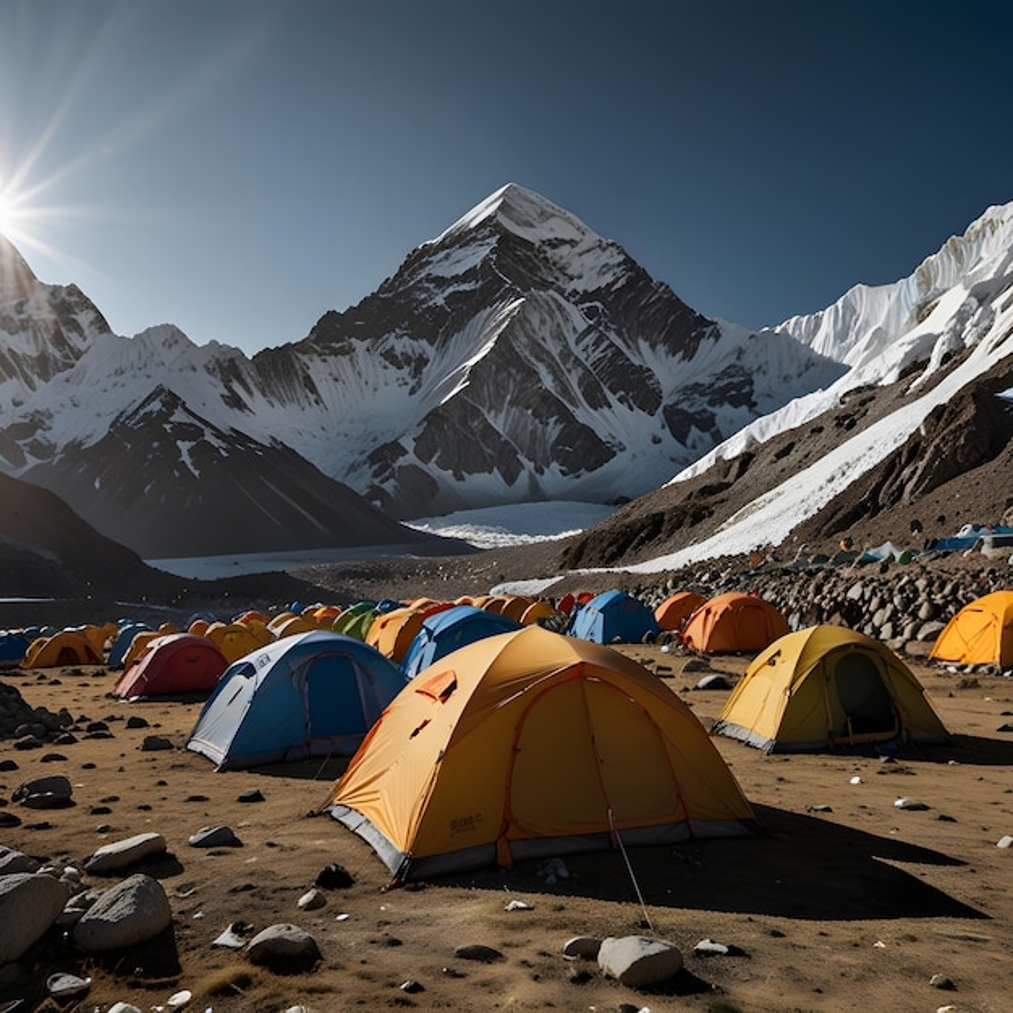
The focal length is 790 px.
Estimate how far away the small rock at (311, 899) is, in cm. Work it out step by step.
Edge pixels: (297, 900), (326, 900)
Physical size ≈ 23.9 cm
Size in the image = 326 − 297 = 29 px
Depth = focal length × physical size / size in the image = 790 × 23.9 / 29 = 651.1 cm
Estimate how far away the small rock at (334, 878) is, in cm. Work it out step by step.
Edge pixels: (313, 880), (354, 879)
Physical size ≈ 36.3 cm
Size in the image = √((354 − 313)² + (880 − 879)²) = 41 px
Depth = focal length × physical size / size in the image = 790 × 36.3 / 41 = 699.4 cm
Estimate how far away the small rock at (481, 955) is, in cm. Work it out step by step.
Edge pixels: (455, 950), (502, 956)
Physical size ≈ 33.8 cm
Size in the image = √((502 − 455)² + (956 − 950)²) = 47 px
Depth = focal length × physical size / size in the image = 790 × 33.8 / 47 = 568.1 cm
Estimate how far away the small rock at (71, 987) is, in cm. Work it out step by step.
Edge pixels: (46, 986), (90, 988)
Physical size ≈ 28.2 cm
Size in the image = √((90 − 46)² + (988 − 986)²) = 44 px
Depth = focal length × physical size / size in the image = 790 × 28.2 / 44 = 506.3 cm
